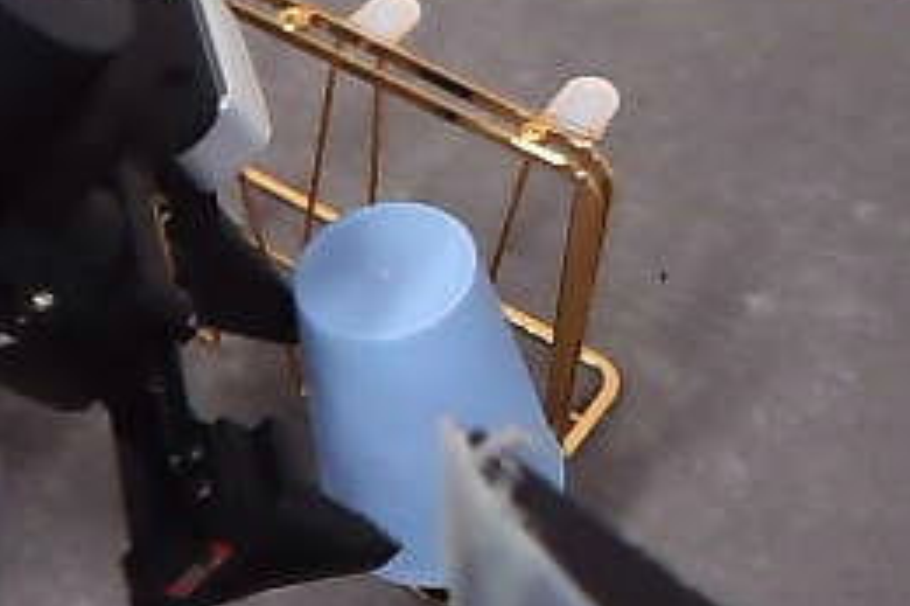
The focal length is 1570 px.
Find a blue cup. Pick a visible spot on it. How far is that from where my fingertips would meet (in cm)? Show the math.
Where the fingertips would meet: pixel (246, 471), depth ≈ 13.4 cm
Blue cup: pixel (404, 327), depth ≈ 37.7 cm
Forward = object depth - fingertip depth = 37.7 - 13.4 = 24.3 cm
Right of the fingertips ≈ 3.7 cm
Down from the fingertips ≈ 1.3 cm
Distance = sqrt(forward^2 + right^2 + down^2) = sqrt(24.3^2 + 3.7^2 + 1.3^2) = 24.6 cm
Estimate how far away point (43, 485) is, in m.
0.578
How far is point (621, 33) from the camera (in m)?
0.789
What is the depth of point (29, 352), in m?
0.361
